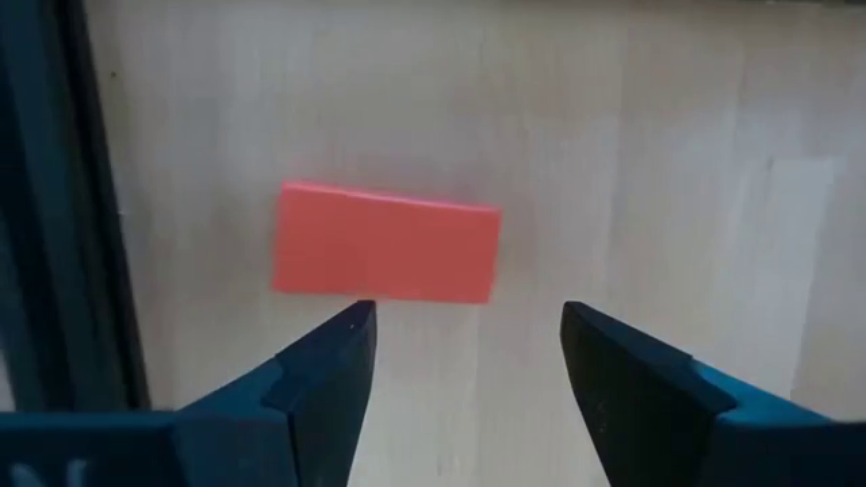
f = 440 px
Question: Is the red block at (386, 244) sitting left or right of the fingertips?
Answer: Pretty sure it's left.

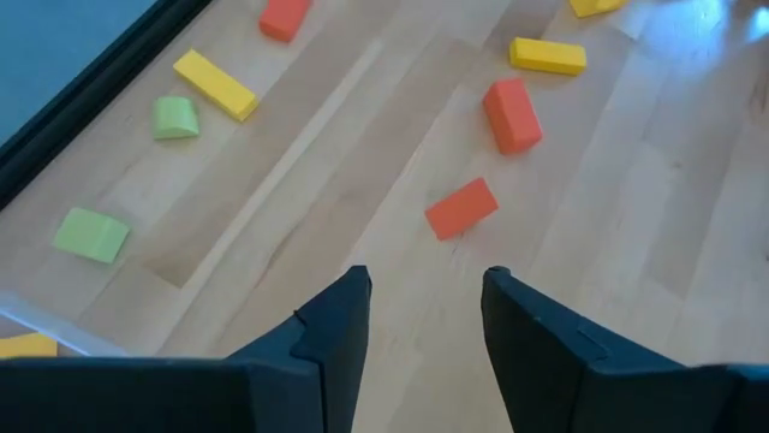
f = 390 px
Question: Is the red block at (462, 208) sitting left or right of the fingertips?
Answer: Pretty sure it's right.

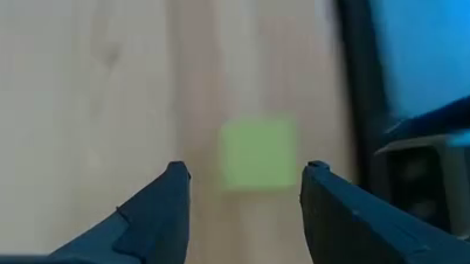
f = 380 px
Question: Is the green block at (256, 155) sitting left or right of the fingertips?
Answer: Pretty sure it's right.

